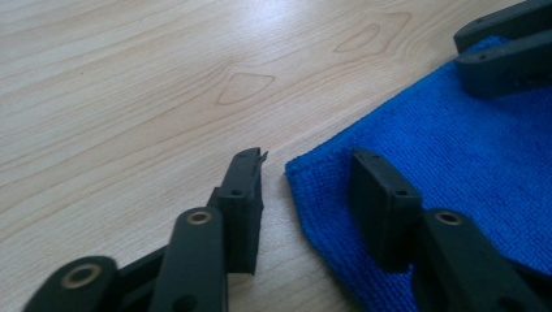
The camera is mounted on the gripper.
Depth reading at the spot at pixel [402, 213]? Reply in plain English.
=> About 7.0 cm.
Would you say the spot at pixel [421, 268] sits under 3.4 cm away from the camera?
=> nope
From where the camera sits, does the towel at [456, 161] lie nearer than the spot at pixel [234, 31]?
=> yep
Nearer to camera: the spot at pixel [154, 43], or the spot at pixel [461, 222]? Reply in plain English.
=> The spot at pixel [461, 222] sits closer.
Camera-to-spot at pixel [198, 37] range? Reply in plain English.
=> Looks like 14.7 cm.
